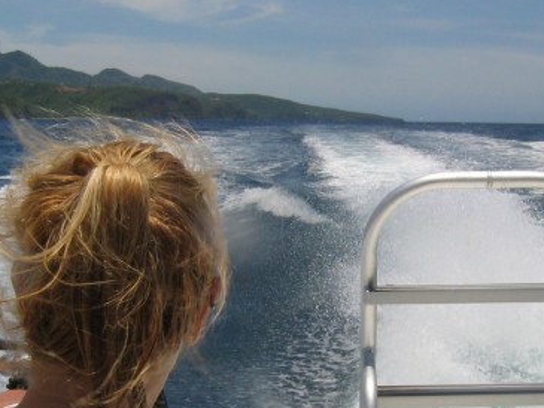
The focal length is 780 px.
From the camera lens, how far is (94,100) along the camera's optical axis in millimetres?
60274

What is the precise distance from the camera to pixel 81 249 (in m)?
0.92

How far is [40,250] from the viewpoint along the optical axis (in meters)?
0.97

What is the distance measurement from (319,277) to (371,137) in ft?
52.0

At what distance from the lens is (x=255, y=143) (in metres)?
21.8

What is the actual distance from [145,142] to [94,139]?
0.17 meters

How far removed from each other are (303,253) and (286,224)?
160cm

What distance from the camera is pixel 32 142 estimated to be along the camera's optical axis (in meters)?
1.25

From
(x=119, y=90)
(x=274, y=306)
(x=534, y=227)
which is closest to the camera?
(x=274, y=306)

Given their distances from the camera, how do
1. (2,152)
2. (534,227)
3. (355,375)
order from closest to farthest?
(355,375) → (534,227) → (2,152)

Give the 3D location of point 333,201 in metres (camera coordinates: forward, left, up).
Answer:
(11.34, -0.90, 0.03)

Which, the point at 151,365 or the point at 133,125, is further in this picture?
the point at 133,125

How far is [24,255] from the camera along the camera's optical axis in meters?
0.99

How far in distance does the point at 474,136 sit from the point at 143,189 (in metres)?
25.7

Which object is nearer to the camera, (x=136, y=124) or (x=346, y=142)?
(x=136, y=124)

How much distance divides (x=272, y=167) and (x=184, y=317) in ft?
47.7

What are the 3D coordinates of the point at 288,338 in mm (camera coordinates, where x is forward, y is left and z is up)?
(5819, -124, -1017)

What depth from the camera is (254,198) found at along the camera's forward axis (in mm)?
11472

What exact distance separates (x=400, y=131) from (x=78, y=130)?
2727 cm

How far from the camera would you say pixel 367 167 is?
14.8m

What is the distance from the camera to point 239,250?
8683mm

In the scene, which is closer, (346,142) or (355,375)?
(355,375)

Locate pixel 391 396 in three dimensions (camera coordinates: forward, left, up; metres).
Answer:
(1.65, -0.26, -0.42)
